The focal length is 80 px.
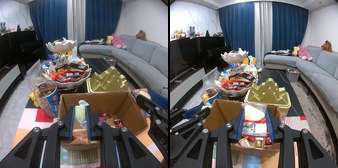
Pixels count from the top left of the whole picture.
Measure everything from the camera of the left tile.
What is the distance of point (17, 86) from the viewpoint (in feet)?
3.78

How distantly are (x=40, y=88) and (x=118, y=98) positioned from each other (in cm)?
31.2

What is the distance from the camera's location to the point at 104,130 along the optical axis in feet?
0.21

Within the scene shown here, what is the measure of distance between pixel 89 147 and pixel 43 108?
22.7 cm

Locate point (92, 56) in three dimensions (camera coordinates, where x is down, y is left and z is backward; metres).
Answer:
(-0.635, -0.191, -1.740)

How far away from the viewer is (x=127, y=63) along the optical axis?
1.14 meters

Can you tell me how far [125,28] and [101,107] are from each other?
2.90 m

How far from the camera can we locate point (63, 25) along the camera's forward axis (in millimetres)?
1810

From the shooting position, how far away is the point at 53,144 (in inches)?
1.76

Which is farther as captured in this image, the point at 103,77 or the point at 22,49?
the point at 22,49

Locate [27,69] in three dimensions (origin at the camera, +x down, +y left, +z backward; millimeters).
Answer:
(-408, 1443, -1660)

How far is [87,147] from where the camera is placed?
16.5cm

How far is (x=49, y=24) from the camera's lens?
5.554 feet

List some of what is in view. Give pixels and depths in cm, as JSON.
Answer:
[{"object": "open cardboard box", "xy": [129, 102], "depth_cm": 24.1}, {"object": "pale-green wrapped snack", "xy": [80, 114], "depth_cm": 11.1}]

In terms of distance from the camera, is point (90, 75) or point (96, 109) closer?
point (96, 109)

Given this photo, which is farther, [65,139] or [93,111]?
[93,111]

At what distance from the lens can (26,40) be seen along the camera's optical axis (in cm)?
148.2

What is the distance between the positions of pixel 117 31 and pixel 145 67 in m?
2.09
